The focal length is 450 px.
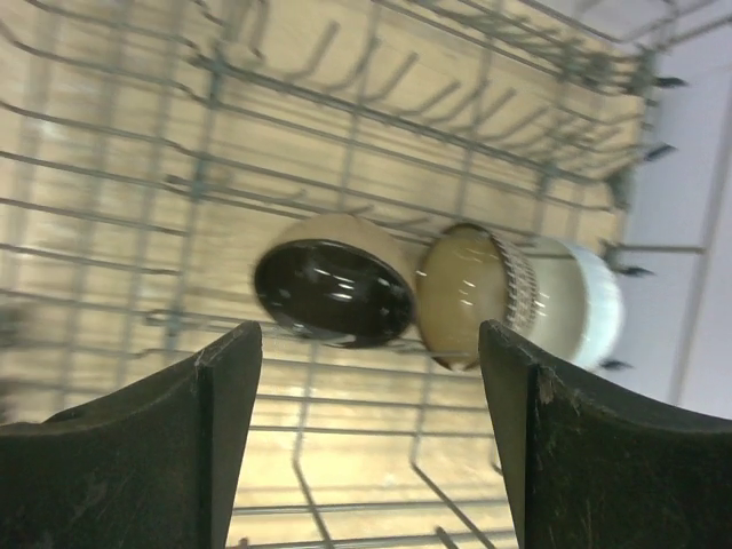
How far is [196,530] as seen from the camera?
94 millimetres

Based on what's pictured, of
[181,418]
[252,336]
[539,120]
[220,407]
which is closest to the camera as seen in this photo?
[181,418]

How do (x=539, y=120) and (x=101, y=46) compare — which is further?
(x=539, y=120)

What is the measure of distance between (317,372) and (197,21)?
0.294 metres

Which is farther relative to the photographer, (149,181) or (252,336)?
(149,181)

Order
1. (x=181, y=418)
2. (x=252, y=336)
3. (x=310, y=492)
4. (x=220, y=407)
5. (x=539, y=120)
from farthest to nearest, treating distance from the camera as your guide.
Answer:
1. (x=539, y=120)
2. (x=310, y=492)
3. (x=252, y=336)
4. (x=220, y=407)
5. (x=181, y=418)

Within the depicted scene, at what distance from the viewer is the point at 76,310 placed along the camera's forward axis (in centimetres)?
32.9

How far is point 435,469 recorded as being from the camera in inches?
17.82

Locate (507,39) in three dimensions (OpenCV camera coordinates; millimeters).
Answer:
(129, -232, 428)

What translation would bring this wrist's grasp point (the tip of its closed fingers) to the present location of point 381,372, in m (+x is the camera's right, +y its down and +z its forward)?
(0.008, 0.070, 0.270)

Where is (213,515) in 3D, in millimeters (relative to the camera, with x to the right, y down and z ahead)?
(-37, 54, 103)

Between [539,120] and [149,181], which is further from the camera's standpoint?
[539,120]

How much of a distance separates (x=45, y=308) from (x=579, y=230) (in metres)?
0.501

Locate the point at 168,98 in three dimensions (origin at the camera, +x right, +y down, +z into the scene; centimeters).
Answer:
(-15.4, -13.6, 33.3)

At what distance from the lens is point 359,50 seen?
375 millimetres

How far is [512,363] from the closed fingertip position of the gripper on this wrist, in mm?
52

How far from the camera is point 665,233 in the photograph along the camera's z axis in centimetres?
53.1

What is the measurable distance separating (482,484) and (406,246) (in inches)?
10.59

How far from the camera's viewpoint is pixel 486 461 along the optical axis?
0.475 m

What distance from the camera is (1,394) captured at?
12.50 inches

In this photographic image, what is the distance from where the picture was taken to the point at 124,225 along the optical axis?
0.336m

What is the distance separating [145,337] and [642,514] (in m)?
0.357

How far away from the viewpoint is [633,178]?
1.698 feet

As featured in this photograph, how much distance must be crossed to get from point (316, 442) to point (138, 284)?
0.664 feet

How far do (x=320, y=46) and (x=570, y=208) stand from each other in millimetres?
305

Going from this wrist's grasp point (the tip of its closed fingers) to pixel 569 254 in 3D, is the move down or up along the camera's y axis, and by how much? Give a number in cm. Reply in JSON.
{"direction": "up", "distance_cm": 3.4}

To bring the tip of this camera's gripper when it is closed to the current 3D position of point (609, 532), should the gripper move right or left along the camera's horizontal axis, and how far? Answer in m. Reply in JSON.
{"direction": "right", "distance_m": 0.040}
